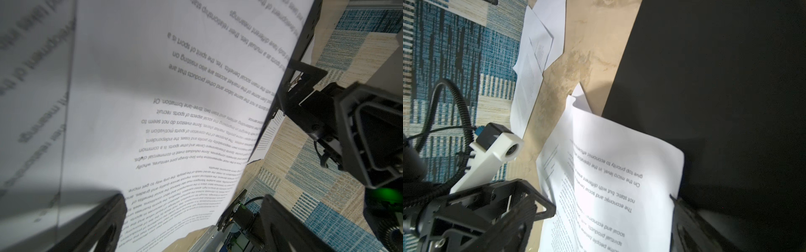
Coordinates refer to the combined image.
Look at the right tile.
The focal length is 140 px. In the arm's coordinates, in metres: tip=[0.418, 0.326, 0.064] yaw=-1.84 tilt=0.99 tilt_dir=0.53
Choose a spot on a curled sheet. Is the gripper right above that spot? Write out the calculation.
Curled sheet: pixel (621, 152)
Spot straight below the gripper: (634, 193)
Offset right in the picture ≈ -0.010 m
Offset up in the picture ≈ 0.032 m
Picture right, in the arm's axes = (cos(yaw), sin(yaw)) = (cos(-1.84), sin(-1.84)) = (-0.266, -0.964)
Picture up, in the arm's axes = (-sin(yaw), cos(yaw)) = (0.964, -0.266)
Move = offset right * picture right + offset up * picture up = -0.010 * (-0.266, -0.964) + 0.032 * (0.964, -0.266) = (0.034, 0.001) m
New position = tip + move = (0.418, 0.326) + (0.034, 0.001) = (0.452, 0.327) m
Distance to move = sqrt(0.034^2 + 0.001^2) = 0.034 m
Lined up (within 0.02 m)? 0.034 >= 0.02, so no
